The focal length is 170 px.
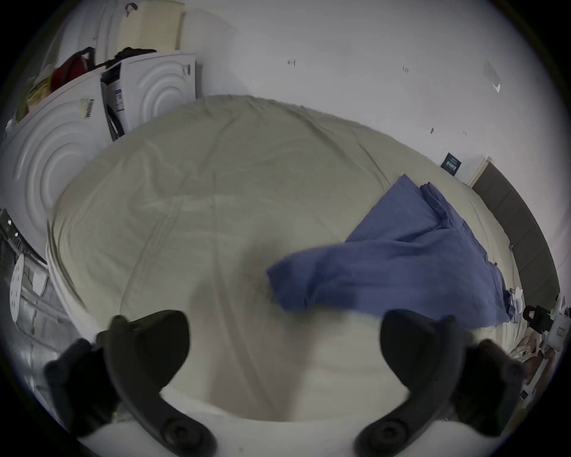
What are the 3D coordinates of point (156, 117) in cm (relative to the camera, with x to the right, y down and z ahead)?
(-66.5, -57.6, 56.8)

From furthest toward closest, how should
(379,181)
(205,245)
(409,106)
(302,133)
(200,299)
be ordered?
1. (409,106)
2. (302,133)
3. (379,181)
4. (205,245)
5. (200,299)

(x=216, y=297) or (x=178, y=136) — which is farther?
(x=178, y=136)

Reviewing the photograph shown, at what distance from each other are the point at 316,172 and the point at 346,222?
0.473ft

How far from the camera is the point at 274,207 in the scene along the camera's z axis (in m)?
0.26

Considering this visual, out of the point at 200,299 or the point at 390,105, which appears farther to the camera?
the point at 390,105

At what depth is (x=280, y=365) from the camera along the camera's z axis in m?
0.13

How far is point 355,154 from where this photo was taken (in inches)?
17.99

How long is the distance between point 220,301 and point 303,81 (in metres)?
1.11

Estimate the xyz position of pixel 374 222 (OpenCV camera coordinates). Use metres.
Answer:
(0.148, -0.012, 0.258)

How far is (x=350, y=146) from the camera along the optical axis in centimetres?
51.0

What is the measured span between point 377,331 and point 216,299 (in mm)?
189

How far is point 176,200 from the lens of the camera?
24.5 cm

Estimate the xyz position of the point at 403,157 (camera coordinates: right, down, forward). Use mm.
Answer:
(540, -329, 608)

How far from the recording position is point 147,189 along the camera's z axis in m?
0.25

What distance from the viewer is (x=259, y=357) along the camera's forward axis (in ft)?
0.43

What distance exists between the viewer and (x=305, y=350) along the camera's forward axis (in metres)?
0.14

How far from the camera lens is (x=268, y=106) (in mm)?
786

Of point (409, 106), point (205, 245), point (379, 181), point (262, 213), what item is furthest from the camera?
point (409, 106)

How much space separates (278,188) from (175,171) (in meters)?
0.23

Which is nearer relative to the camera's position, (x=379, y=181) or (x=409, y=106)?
(x=379, y=181)

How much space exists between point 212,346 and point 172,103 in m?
1.11

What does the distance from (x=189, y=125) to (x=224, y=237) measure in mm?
585
